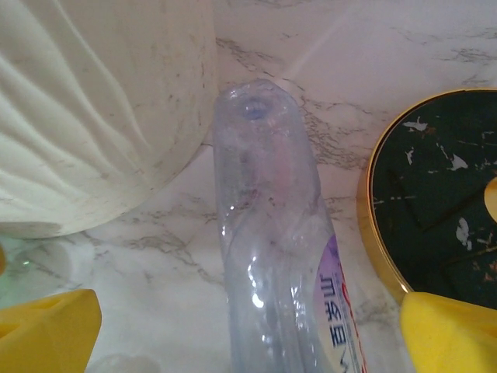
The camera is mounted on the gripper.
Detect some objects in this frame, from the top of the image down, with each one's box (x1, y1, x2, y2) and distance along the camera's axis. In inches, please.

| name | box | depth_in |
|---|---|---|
| white ribbed pot | [0, 0, 217, 238] | 4.5 |
| clear plastic bottle | [214, 80, 366, 373] | 5.0 |
| dark green round tin | [367, 89, 497, 309] | 6.5 |

